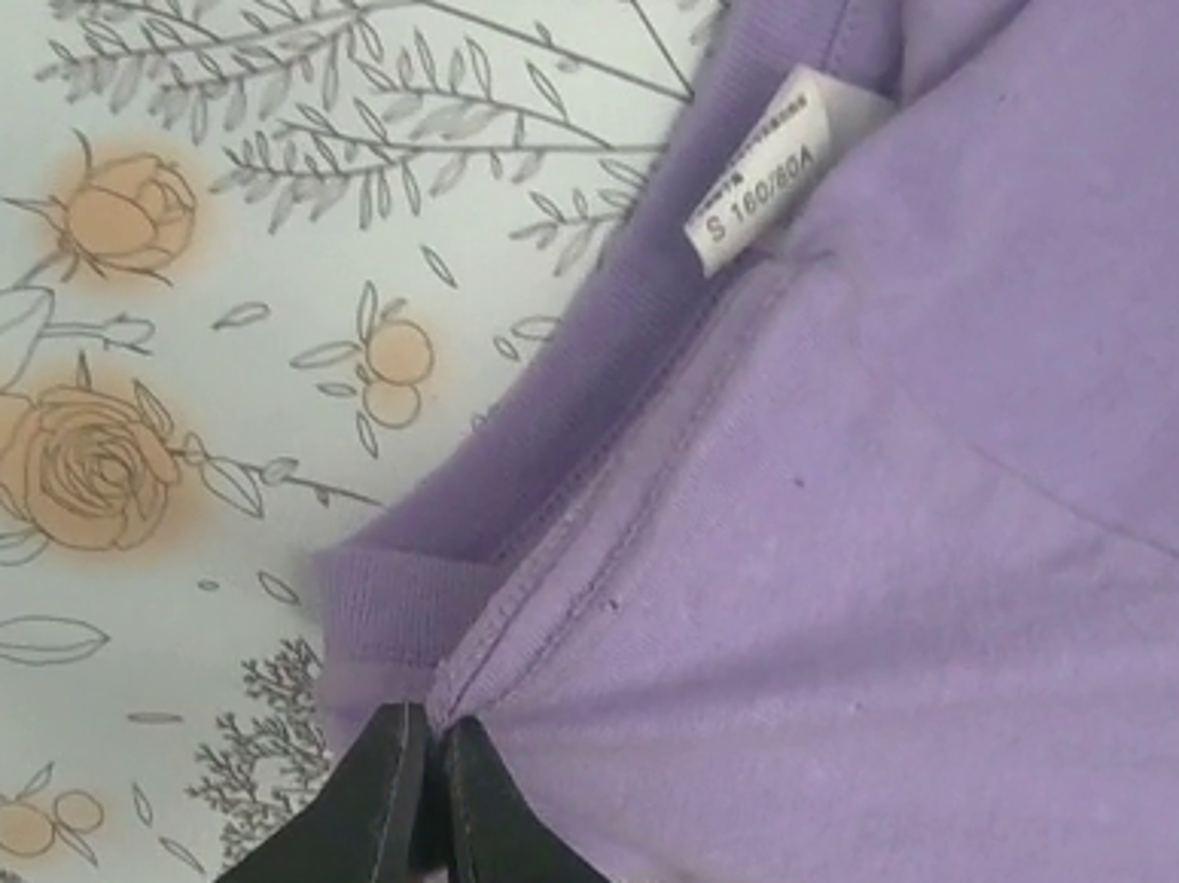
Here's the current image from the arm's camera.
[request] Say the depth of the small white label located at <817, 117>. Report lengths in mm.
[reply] 166 mm
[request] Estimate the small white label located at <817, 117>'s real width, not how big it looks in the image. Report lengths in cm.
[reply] 1.2 cm
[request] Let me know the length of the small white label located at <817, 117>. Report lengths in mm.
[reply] 30 mm
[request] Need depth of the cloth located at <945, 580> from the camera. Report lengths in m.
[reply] 0.190 m
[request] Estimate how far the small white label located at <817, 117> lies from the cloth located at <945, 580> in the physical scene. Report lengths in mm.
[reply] 74 mm
